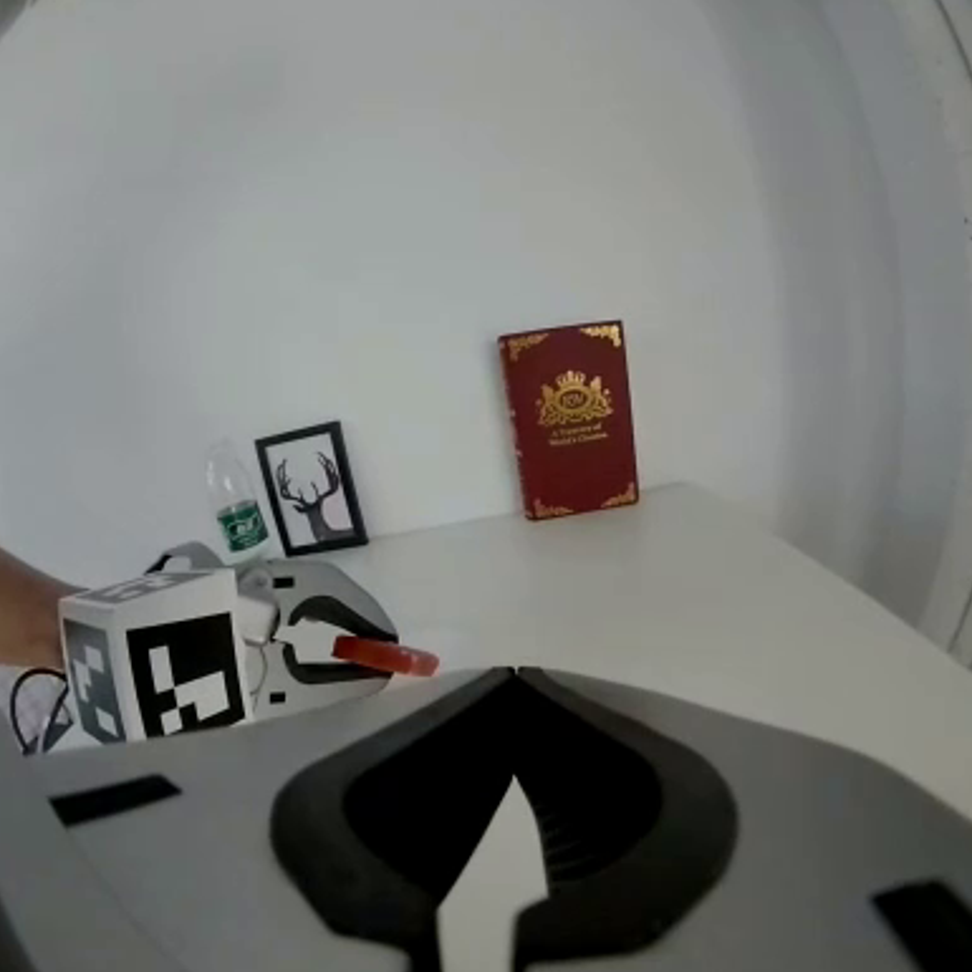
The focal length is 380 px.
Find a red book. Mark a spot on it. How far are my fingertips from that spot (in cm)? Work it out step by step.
Where the fingertips would meet: at (504, 664), depth ≈ 10.7 cm
Red book: at (566, 390), depth ≈ 52.9 cm
Forward = object depth - fingertip depth = 52.9 - 10.7 = 42.2 cm
Right of the fingertips ≈ 6.2 cm
Down from the fingertips ≈ -19.0 cm
Straight-line distance = sqrt(forward^2 + right^2 + down^2) = sqrt(42.2^2 + 6.2^2 + (-19.0)^2) = 46.7 cm
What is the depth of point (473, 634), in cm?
34.0
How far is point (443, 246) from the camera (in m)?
0.502
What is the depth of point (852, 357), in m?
0.587
